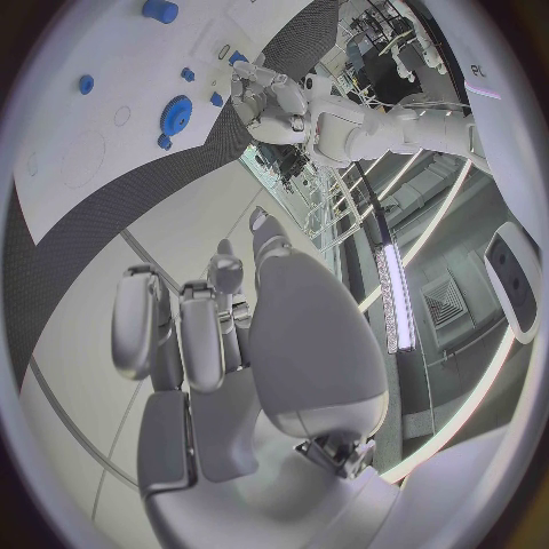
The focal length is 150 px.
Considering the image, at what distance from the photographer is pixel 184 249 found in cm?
86.9

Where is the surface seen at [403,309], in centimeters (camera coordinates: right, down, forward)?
(51.4, 10.9, 45.7)

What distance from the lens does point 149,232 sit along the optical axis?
69.9 centimetres

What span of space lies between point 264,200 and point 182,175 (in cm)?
102.5

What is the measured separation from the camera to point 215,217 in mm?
1073

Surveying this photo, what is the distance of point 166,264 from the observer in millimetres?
763

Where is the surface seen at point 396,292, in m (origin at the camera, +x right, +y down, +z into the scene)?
(0.507, 0.059, 0.494)

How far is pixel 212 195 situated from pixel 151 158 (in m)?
0.920

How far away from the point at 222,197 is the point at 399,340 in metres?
1.287

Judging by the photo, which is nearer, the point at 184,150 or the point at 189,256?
the point at 184,150

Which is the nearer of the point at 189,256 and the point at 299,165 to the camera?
the point at 189,256

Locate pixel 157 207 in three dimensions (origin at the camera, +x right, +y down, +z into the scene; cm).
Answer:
(-66.2, -31.5, 74.4)

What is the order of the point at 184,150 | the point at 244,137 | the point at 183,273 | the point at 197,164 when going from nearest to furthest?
1. the point at 184,150
2. the point at 197,164
3. the point at 244,137
4. the point at 183,273

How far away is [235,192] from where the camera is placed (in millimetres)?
1216

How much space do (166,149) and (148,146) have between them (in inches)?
1.33

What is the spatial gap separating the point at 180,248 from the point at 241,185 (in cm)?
72.2

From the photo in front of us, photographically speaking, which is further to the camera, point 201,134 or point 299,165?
point 299,165

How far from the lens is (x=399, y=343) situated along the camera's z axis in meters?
0.428

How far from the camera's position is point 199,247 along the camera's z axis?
956 millimetres

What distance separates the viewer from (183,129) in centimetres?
23.3

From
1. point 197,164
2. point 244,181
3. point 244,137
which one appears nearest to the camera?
point 197,164

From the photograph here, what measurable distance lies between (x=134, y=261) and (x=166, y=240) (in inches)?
8.41

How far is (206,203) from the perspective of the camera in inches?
40.04
